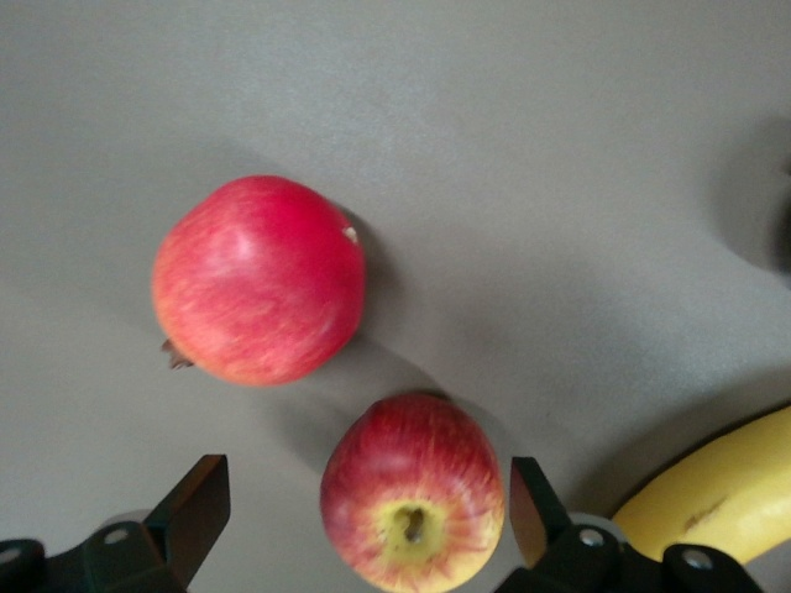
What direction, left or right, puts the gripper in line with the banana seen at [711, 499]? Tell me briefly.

I'd say right.

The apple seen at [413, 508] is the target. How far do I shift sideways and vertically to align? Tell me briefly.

15 millimeters right and 13 millimeters down, roughly.

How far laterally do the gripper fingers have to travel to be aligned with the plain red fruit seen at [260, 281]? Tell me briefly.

34 millimeters left.

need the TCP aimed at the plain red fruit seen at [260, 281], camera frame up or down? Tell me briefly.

Shift up, then it points at the plain red fruit seen at [260, 281].

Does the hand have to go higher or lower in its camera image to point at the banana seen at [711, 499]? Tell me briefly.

The answer is down.

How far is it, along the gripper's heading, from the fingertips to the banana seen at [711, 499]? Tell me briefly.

About 26 millimeters along the axis.

